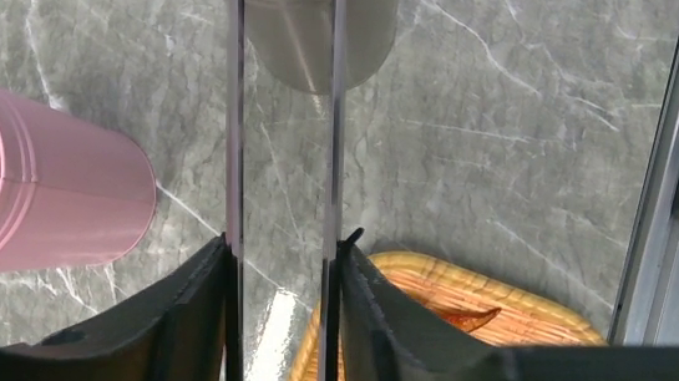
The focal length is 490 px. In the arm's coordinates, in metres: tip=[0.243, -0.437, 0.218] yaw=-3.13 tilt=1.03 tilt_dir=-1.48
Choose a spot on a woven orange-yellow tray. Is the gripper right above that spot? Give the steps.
Woven orange-yellow tray: pixel (528, 319)
Spot straight below the gripper: (335, 257)
Error right in the picture ≈ 0.124 m
Error up in the picture ≈ -0.038 m
Picture right, in the arm's axes = (cos(yaw), sin(yaw)) = (cos(-3.13), sin(-3.13)) = (-1.000, -0.012)
Picture up, in the arm's axes = (-sin(yaw), cos(yaw)) = (0.012, -1.000)
Move = error right · picture right + error up · picture up = 0.124 · (-1.000, -0.012) + (-0.038) · (0.012, -1.000) = (-0.124, 0.037) m
Target = tip + move = (0.243, -0.437) + (-0.124, 0.037) = (0.119, -0.400) m
Length of the move = √((-0.124)² + 0.037²) = 0.129 m
Lined up (within 0.02 m)? 0.129 ≥ 0.02, so no
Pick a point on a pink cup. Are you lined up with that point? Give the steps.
Pink cup: pixel (20, 186)
Spot straight below the gripper: (335, 257)
Error right in the picture ≈ -0.136 m
Error up in the picture ≈ 0.031 m
Picture right, in the arm's axes = (cos(yaw), sin(yaw)) = (cos(-3.13), sin(-3.13)) = (-1.000, -0.012)
Picture up, in the arm's axes = (-sin(yaw), cos(yaw)) = (0.012, -1.000)
Move = error right · picture right + error up · picture up = -0.136 · (-1.000, -0.012) + 0.031 · (0.012, -1.000) = (0.136, -0.029) m
Target = tip + move = (0.243, -0.437) + (0.136, -0.029) = (0.379, -0.466) m
Length of the move = √(0.136² + (-0.029)²) = 0.139 m
Lined up (within 0.02 m)? 0.139 ≥ 0.02, so no
